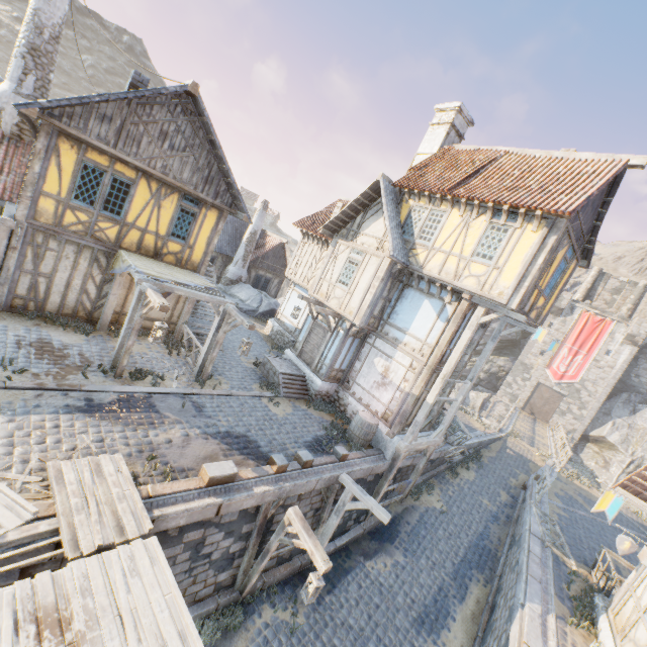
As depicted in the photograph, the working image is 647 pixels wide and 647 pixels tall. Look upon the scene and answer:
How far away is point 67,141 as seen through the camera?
9.50 metres

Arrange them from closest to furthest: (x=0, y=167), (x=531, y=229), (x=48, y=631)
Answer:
1. (x=48, y=631)
2. (x=531, y=229)
3. (x=0, y=167)

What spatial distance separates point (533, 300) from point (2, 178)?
18755 mm

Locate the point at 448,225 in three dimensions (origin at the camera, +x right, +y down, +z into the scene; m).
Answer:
(4.68, -3.66, 12.13)

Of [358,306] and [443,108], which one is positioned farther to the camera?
[443,108]

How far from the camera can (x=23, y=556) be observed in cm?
483

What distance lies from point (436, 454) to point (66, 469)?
1431 centimetres

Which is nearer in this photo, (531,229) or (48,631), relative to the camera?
(48,631)

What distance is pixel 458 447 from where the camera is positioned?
52.1 ft

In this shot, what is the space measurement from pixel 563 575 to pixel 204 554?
37.0 feet

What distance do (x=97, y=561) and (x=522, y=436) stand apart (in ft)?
96.3

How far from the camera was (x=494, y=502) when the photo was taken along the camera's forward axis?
16750 mm

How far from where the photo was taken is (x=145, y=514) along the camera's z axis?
582 cm

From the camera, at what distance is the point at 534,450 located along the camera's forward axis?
23.6 metres

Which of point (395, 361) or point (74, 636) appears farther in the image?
point (395, 361)

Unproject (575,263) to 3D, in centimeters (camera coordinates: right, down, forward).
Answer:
(956, -228, 1226)

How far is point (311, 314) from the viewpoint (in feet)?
50.7

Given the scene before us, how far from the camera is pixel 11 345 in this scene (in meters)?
8.92

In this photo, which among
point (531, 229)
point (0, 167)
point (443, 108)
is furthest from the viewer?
point (443, 108)

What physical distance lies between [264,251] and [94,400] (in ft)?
66.1

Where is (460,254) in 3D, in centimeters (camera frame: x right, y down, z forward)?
(490, -248, 1158)

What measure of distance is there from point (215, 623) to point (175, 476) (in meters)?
3.86

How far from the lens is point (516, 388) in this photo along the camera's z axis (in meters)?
39.9
